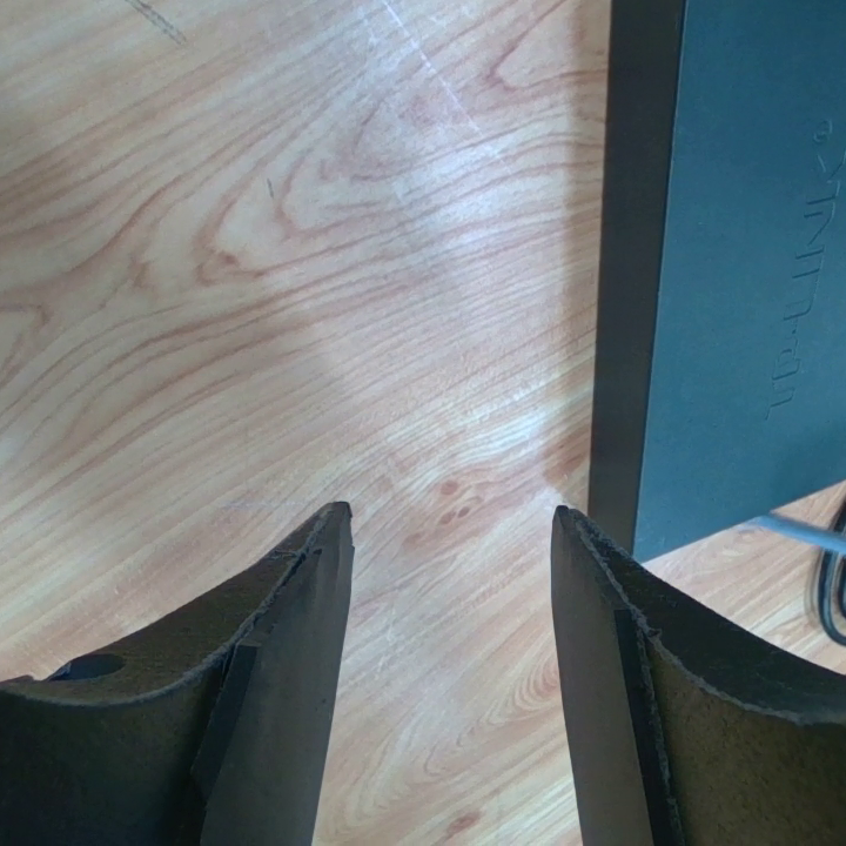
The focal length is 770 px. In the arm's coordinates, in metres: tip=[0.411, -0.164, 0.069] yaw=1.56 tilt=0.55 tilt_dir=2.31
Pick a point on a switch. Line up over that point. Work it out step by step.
Switch: pixel (770, 212)
Spot straight below the gripper: (360, 404)
Error right in the picture ≈ 0.100 m
Error up in the picture ≈ 0.045 m
Picture right, in the arm's axes = (cos(yaw), sin(yaw)) = (cos(1.56), sin(1.56)) = (0.011, 1.000)
Picture up, in the arm's axes = (-sin(yaw), cos(yaw)) = (-1.000, 0.011)
Move = error right × picture right + error up × picture up = 0.100 × (0.011, 1.000) + 0.045 × (-1.000, 0.011) = (-0.044, 0.100) m
New position = tip + move = (0.411, -0.164) + (-0.044, 0.100) = (0.367, -0.064) m
Length of the move = √((-0.044)² + 0.100²) = 0.109 m
Lined up already (within 0.02 m)? 0.109 ≥ 0.02, so no
